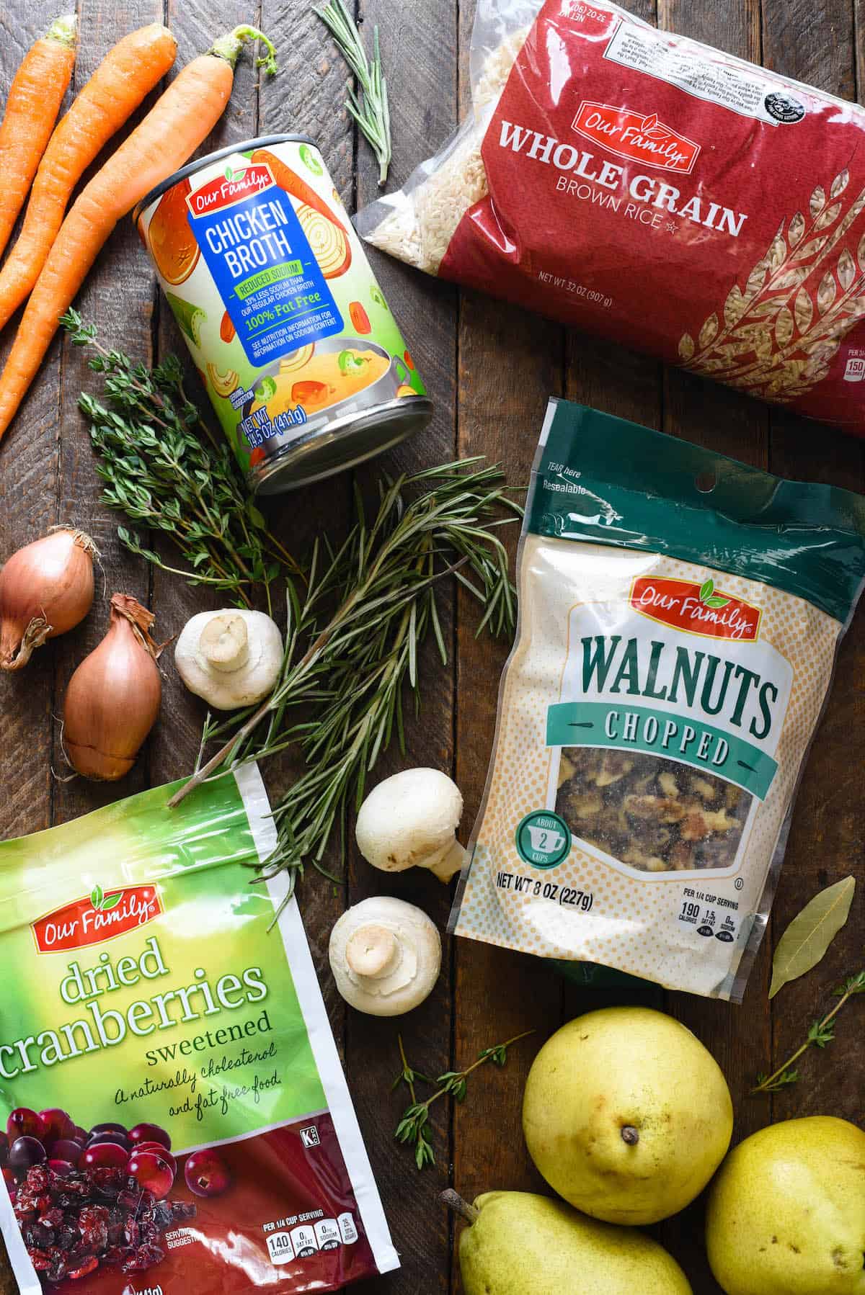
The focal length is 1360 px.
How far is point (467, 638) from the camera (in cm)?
57.2
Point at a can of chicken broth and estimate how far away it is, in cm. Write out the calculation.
Pixel: (282, 311)
Endpoints: (212, 153), (349, 467)
Apparent size = sqrt((349 - 212)^2 + (467 - 153)^2) = 343 px
Actual size: about 13.0 cm
Depth = focal length * actual size / apparent size = 1360 * 13.0 / 343 = 51.5 cm
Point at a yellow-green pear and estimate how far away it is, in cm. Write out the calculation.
Pixel: (626, 1114)
Endpoints: (593, 1013), (660, 1218)
Apparent size = sqrt((660 - 593)^2 + (1218 - 1013)^2) = 216 px
Actual size: about 7.8 cm
Depth = focal length * actual size / apparent size = 1360 * 7.8 / 216 = 49.1 cm
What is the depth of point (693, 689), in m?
0.523
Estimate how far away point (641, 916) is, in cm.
51.7
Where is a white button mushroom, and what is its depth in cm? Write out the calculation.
Pixel: (384, 956)
Endpoints: (381, 895), (388, 1015)
Apparent size = sqrt((388 - 381)^2 + (1015 - 895)^2) = 120 px
Actual size: about 4.7 cm
Depth = focal length * actual size / apparent size = 1360 * 4.7 / 120 = 53.3 cm
